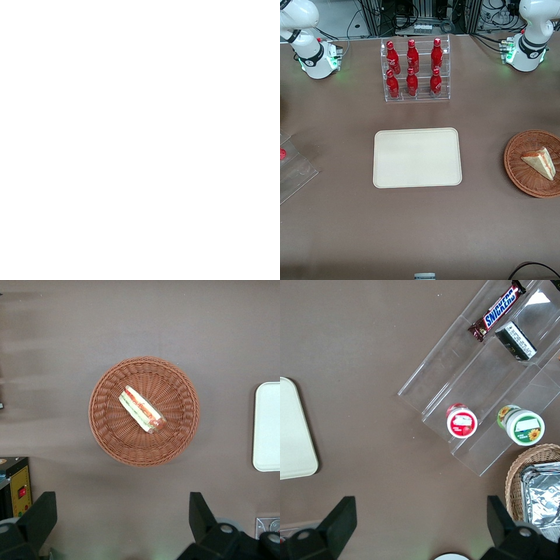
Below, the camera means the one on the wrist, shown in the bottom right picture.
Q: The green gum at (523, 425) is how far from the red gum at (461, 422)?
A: 0.107 m
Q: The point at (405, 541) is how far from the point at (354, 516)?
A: 0.610 m
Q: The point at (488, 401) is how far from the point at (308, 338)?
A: 0.448 m
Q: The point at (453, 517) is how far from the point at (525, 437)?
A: 0.407 m
